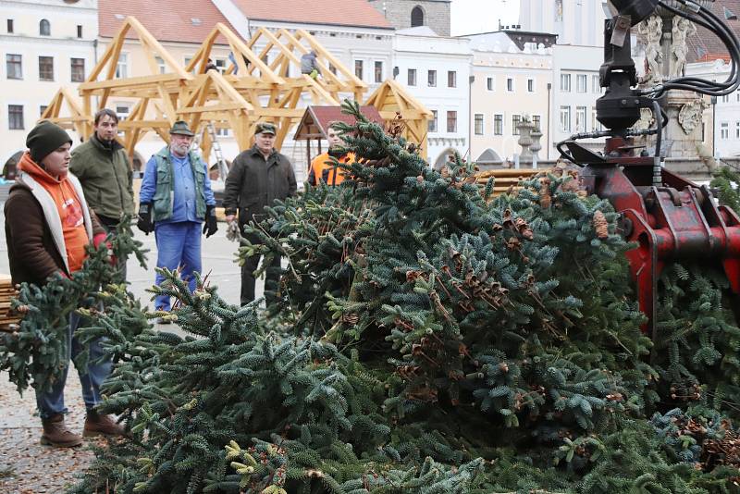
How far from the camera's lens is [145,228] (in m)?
9.98

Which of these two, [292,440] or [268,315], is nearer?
[292,440]

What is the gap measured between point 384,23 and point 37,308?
2401 inches

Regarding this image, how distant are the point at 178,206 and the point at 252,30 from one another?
166ft

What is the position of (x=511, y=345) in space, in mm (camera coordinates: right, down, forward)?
(436, 305, 3443)

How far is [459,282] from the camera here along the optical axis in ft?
10.6

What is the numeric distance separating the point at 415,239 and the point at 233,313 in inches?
29.2

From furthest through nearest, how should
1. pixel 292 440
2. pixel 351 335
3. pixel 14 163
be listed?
pixel 14 163
pixel 351 335
pixel 292 440

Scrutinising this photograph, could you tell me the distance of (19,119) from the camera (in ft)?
179

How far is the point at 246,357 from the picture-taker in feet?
10.1

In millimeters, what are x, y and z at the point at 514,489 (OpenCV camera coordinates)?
(419, 703, 3225)

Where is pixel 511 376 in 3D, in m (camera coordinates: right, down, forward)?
(0.42, 0.38, 3.28)

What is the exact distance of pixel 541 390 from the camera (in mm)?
3328

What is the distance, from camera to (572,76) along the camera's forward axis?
73.8m

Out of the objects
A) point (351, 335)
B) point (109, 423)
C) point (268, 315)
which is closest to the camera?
point (351, 335)

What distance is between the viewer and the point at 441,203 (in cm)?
367

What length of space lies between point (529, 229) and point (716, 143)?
67.8m

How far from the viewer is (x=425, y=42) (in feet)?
219

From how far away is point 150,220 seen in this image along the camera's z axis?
1008 cm

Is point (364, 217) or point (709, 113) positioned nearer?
point (364, 217)

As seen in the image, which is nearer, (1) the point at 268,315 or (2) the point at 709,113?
(1) the point at 268,315

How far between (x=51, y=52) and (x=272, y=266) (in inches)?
2116

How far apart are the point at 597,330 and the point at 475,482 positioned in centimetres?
80
